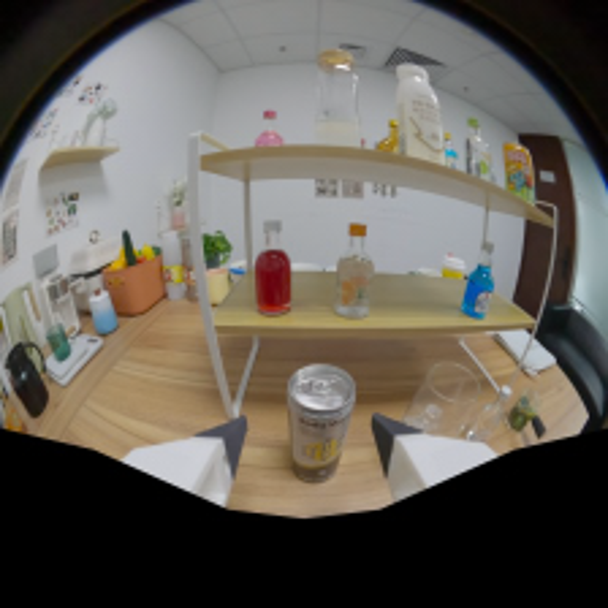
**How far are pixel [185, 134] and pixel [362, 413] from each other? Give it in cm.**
Approximately 186 cm.

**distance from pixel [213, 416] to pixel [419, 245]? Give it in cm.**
It comes to 219 cm.

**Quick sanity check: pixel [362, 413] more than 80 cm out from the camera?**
nope

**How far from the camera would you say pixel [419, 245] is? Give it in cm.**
Somewhere near 198 cm.

